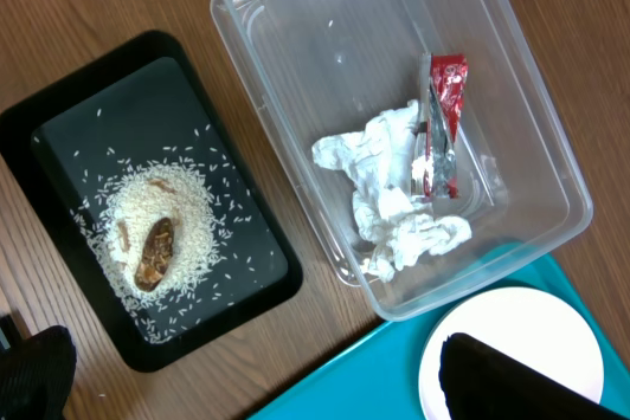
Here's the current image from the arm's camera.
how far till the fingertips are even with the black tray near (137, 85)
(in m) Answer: 0.313 meters
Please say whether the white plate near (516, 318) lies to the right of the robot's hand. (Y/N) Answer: Y
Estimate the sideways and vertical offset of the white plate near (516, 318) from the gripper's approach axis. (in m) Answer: right 0.266 meters, then down 0.199 meters
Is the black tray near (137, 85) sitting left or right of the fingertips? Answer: left
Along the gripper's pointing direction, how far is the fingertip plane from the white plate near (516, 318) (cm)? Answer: 23.5 centimeters
